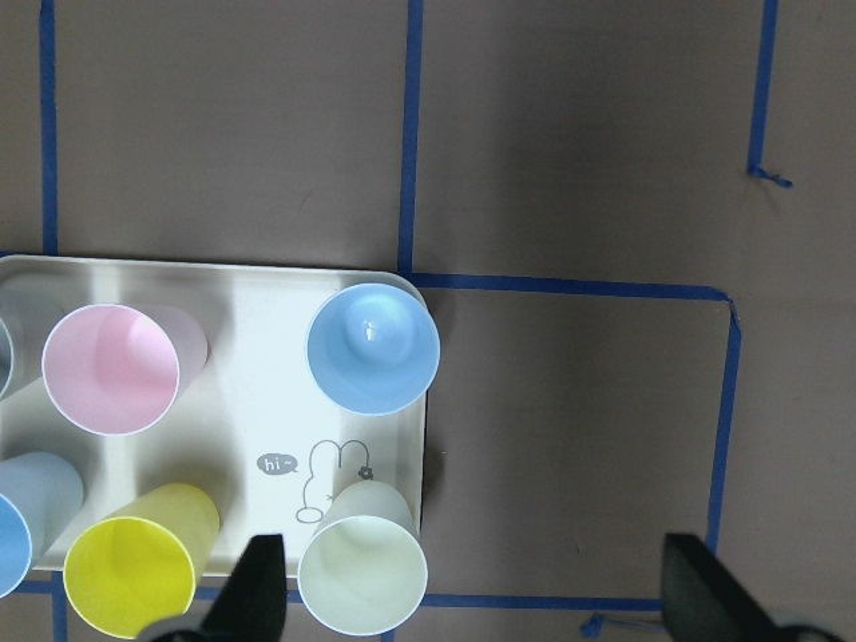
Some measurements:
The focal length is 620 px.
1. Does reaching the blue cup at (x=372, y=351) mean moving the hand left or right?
left
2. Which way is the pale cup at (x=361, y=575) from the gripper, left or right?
left
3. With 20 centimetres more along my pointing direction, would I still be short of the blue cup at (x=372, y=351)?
yes
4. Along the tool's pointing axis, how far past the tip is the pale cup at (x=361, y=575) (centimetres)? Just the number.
25.4
